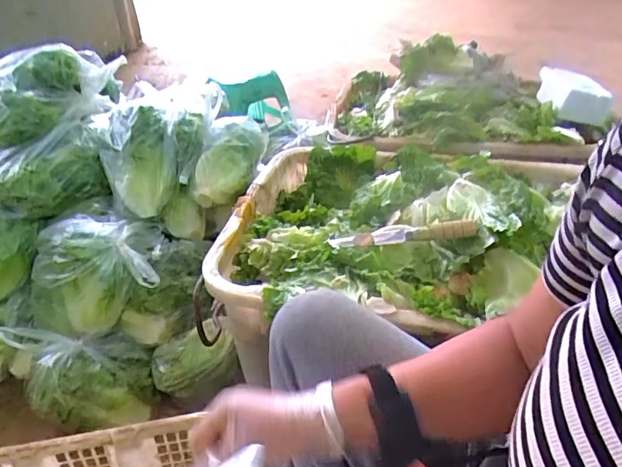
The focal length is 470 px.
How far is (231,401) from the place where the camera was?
0.420 m

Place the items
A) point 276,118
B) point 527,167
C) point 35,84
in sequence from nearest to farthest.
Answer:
point 527,167 → point 35,84 → point 276,118

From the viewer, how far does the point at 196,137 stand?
0.945 m

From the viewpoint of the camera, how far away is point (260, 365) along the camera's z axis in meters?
0.703

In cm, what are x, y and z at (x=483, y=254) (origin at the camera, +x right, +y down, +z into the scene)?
(23.0, 2.8, 62.2)

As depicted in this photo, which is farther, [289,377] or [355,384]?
[289,377]

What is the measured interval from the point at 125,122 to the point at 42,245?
275 mm

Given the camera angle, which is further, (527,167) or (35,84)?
(35,84)

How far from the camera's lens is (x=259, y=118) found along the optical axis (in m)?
1.815

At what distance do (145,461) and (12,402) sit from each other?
51.7 cm

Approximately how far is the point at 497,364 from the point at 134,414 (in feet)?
2.148

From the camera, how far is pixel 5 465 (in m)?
0.567

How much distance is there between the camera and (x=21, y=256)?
91.2 cm

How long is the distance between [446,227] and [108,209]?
24.86 inches

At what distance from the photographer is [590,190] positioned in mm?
267

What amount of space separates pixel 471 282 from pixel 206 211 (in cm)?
51.4

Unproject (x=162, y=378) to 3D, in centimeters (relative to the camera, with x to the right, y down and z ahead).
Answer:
(-25.6, 24.9, 79.9)

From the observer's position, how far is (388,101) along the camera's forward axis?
3.867ft

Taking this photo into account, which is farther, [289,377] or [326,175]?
[326,175]

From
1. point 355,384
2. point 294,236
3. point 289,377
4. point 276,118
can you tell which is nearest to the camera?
point 355,384

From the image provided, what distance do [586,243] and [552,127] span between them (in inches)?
33.13

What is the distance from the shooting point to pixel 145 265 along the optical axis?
795 mm

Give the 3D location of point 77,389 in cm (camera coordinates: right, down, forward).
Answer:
(-38.9, 25.9, 77.4)
